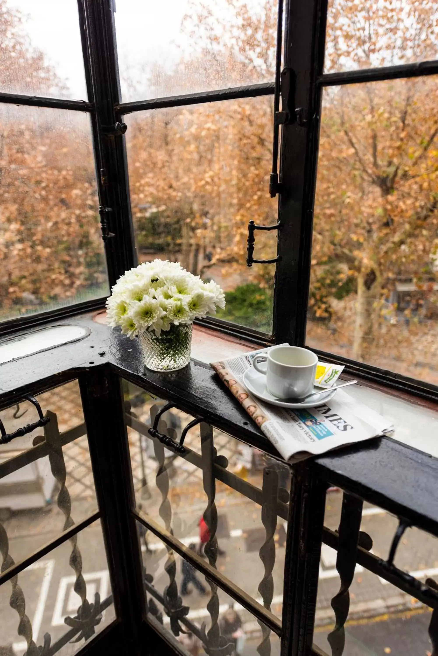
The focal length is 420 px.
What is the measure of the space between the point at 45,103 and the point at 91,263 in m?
0.48

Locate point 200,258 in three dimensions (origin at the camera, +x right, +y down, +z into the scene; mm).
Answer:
(-57, -216, 1298)

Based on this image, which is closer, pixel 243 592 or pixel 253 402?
pixel 253 402

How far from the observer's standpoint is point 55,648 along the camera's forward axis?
1.32 metres

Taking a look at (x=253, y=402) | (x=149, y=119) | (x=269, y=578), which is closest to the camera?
(x=253, y=402)

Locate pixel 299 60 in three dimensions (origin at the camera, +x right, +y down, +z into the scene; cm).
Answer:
(17, -57, 90)

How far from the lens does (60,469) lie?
1.26 m

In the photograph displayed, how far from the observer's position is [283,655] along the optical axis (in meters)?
0.96

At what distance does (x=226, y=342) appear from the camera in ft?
4.14

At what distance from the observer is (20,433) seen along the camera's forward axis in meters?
1.00

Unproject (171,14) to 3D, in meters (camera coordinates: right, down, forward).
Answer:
(-0.13, -0.84, 1.12)

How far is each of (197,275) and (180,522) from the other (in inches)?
29.9

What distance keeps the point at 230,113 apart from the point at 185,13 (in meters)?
0.29

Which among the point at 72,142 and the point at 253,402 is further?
the point at 72,142

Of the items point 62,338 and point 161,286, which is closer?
point 161,286

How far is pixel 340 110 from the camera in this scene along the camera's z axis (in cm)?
90

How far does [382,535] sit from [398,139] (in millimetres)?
799

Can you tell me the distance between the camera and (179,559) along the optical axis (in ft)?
4.20

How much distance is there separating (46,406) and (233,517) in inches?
24.1

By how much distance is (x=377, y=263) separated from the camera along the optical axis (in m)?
0.96

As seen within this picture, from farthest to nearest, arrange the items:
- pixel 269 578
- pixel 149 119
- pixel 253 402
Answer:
pixel 149 119
pixel 269 578
pixel 253 402

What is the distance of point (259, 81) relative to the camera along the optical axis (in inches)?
39.0

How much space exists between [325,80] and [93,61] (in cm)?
75
